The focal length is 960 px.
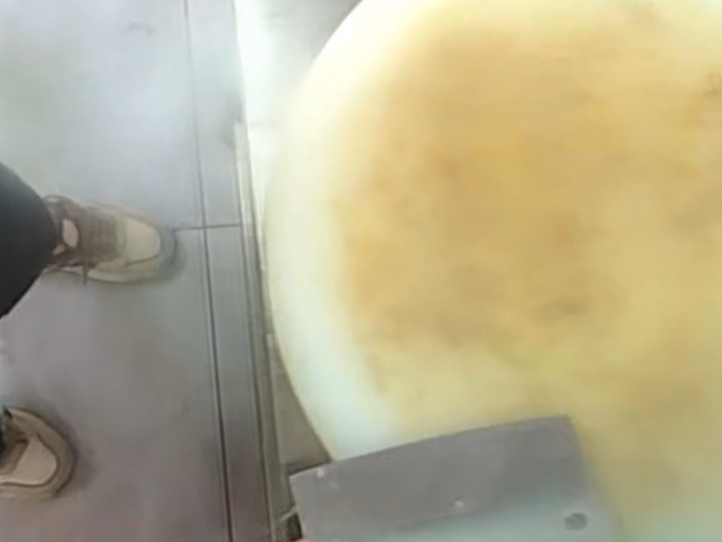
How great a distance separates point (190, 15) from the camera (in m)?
1.477

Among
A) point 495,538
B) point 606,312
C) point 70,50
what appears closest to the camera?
point 495,538

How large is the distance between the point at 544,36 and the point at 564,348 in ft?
0.688

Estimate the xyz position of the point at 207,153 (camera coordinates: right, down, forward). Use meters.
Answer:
(-0.236, -0.180, 1.436)

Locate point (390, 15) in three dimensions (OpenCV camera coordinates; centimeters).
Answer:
(1.9, -17.5, 64.9)

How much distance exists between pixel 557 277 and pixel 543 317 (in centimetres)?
2.8

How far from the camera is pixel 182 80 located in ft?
4.804

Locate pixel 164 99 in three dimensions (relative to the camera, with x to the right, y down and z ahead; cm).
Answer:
(-30.7, -26.7, 145.3)

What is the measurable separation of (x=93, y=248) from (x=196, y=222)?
167 millimetres

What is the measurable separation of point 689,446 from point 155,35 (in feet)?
3.571

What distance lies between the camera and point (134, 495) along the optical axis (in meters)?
1.395

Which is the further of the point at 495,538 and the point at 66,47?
the point at 66,47

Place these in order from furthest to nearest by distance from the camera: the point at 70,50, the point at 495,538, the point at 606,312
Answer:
the point at 70,50
the point at 606,312
the point at 495,538

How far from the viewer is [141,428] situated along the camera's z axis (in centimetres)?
139.1

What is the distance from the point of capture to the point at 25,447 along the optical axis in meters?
1.299

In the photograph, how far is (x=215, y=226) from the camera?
1408 millimetres

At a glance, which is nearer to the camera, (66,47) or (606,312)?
(606,312)

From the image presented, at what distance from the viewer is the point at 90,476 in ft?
4.525

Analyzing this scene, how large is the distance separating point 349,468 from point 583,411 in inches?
6.12

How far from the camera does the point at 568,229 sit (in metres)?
0.658

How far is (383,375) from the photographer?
0.621 metres

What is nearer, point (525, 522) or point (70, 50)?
point (525, 522)

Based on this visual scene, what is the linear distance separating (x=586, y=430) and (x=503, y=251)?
4.84 inches
